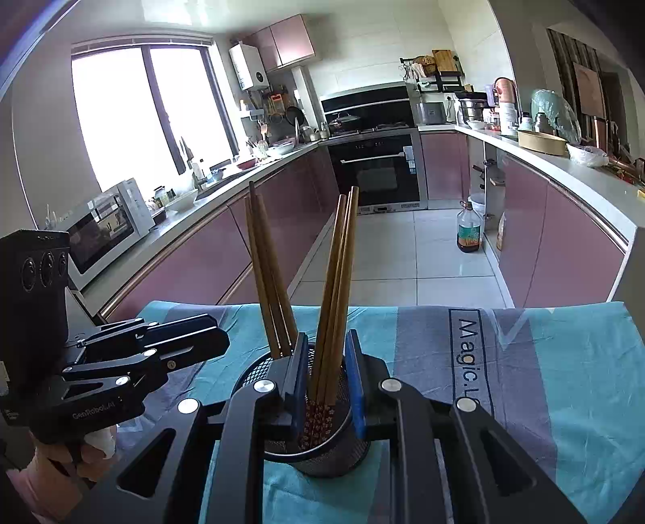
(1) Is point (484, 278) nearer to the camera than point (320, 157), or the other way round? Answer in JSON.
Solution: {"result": "point (484, 278)"}
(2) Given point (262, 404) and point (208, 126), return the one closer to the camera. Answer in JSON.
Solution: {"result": "point (262, 404)"}
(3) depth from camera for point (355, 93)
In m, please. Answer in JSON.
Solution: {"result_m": 1.95}
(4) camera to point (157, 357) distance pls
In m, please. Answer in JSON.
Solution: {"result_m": 0.10}
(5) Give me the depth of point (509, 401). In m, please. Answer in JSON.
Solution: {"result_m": 0.16}
